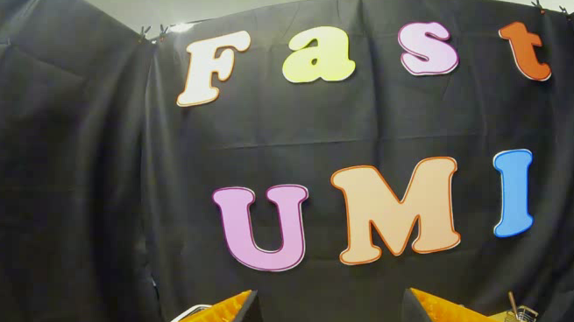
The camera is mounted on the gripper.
Which of these two is further from the camera: the spot at (195, 97), the spot at (499, 234)?
The spot at (195, 97).
For this photo, is the spot at (269, 9) or the spot at (563, 188) closer to the camera?
The spot at (563, 188).
Would you say the spot at (379, 228) sits under 300 millimetres away from the camera?
Nope.
I'm trying to tell which is farther from the camera, the spot at (196, 122) or the spot at (361, 205).
The spot at (196, 122).
Estimate the real-world distance between the spot at (195, 97) and the spot at (499, 234). Don't use digits.
Eight hundred ninety-two millimetres.
